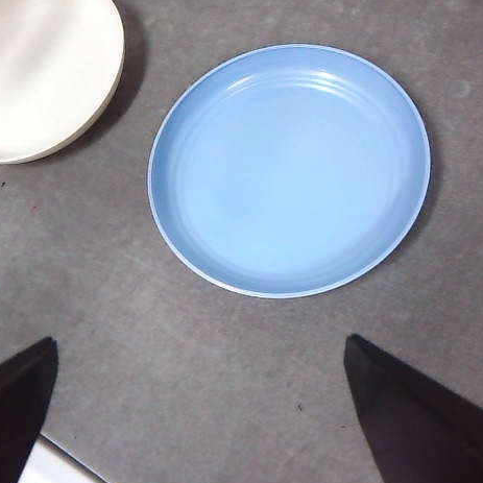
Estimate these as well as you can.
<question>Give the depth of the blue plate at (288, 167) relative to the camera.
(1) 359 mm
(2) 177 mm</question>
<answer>1</answer>
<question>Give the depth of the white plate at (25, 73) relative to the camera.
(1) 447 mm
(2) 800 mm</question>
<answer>1</answer>
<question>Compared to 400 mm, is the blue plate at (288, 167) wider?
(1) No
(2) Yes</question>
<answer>1</answer>
